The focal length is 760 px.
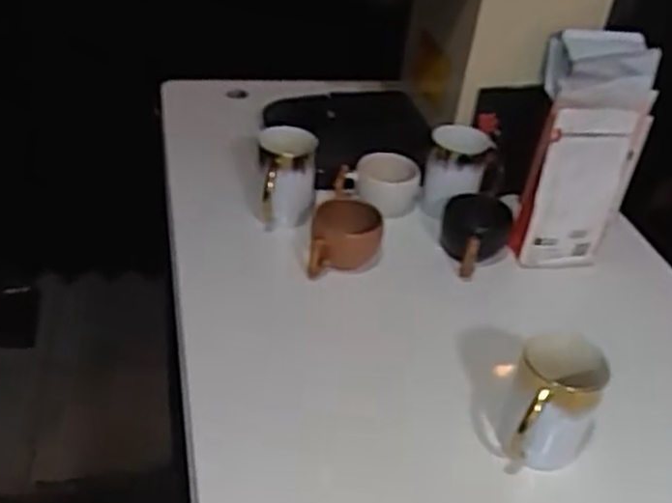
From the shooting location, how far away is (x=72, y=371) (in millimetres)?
1875

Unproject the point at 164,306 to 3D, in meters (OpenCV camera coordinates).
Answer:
(-0.448, 0.144, 1.963)

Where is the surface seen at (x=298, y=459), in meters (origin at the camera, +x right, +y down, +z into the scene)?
(-0.057, 0.314, 1.134)

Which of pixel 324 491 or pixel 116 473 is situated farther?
pixel 116 473

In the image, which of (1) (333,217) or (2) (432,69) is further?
(2) (432,69)

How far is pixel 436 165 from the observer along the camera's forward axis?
0.97 meters

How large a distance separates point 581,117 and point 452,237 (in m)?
0.21

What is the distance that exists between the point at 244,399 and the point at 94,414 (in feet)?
2.53

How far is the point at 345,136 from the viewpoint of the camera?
43.79 inches

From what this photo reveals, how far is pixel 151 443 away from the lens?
5.625 ft

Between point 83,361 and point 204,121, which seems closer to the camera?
point 204,121

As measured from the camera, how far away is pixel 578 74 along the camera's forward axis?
0.91 meters

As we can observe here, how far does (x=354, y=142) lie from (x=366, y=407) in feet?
1.26

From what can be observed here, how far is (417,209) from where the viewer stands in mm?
992

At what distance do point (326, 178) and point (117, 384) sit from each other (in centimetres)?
102.5

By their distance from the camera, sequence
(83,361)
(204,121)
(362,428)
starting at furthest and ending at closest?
(83,361)
(204,121)
(362,428)

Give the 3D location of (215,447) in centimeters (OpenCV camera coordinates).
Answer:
(-19.6, 31.8, 121.0)

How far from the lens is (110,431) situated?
68.29 inches

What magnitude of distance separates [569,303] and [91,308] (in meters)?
1.46

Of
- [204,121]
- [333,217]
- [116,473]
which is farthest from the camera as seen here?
[116,473]

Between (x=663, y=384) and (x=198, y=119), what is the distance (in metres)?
0.78

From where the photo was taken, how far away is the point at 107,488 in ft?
5.50

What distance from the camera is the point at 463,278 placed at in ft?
2.93
